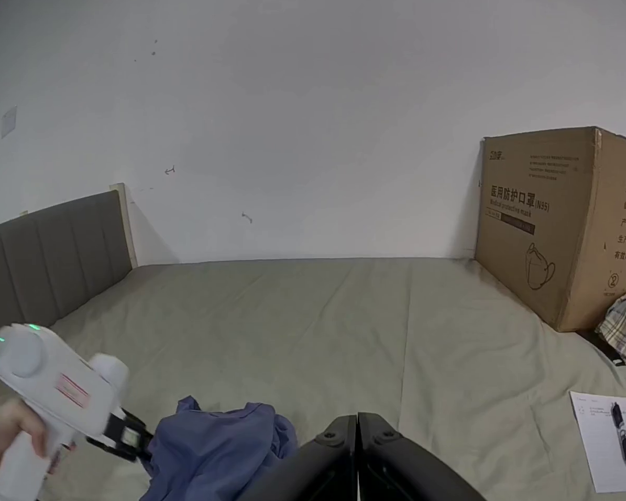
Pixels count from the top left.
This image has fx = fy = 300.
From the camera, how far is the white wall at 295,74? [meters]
1.007 m

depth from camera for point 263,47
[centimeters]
98.7 cm

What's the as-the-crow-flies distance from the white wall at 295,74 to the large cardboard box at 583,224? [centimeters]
103.5 cm

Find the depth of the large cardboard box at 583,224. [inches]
18.3 in

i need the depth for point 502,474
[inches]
9.5 in

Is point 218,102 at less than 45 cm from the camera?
No

